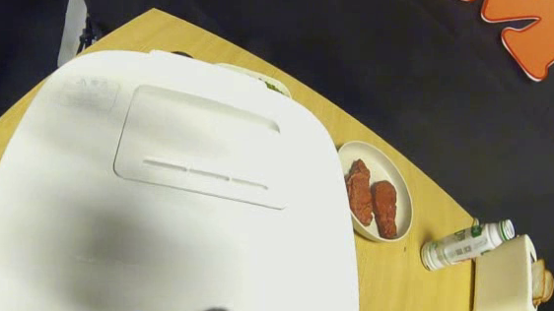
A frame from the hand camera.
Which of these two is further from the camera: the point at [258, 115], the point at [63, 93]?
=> the point at [258, 115]
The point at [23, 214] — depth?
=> 111 millimeters
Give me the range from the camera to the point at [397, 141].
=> 719 millimeters
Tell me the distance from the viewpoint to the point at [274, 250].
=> 177 millimeters
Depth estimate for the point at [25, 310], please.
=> 88 millimeters
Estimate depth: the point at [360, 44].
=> 607 millimeters
